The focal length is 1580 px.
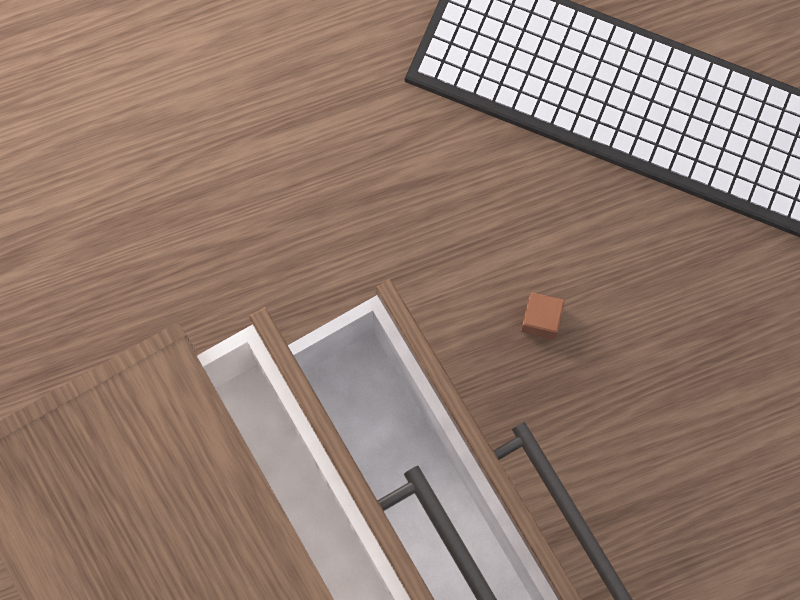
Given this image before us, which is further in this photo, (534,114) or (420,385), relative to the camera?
(534,114)

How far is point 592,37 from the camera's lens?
145.4cm

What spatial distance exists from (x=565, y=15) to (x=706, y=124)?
16.4 centimetres

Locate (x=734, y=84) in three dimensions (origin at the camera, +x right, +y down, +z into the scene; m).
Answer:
(0.306, -0.197, 1.444)

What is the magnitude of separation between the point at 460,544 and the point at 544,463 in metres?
0.139

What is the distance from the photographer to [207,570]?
929 millimetres

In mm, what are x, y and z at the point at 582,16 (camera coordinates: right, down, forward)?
(169, -262, 1459)

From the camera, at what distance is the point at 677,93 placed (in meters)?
1.445

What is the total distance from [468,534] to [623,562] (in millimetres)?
267

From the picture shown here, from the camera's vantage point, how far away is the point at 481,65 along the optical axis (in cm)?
144.8

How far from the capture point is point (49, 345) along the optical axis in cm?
140.4

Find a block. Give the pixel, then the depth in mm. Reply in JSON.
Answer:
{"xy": [542, 315], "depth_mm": 1379}

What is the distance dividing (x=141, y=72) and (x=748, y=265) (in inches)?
22.95

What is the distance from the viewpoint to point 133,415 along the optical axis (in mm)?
950

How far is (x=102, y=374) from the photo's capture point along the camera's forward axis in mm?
956

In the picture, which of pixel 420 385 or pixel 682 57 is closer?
pixel 420 385

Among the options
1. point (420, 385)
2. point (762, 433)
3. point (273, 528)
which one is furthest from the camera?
point (762, 433)

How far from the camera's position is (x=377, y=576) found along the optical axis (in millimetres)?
1030
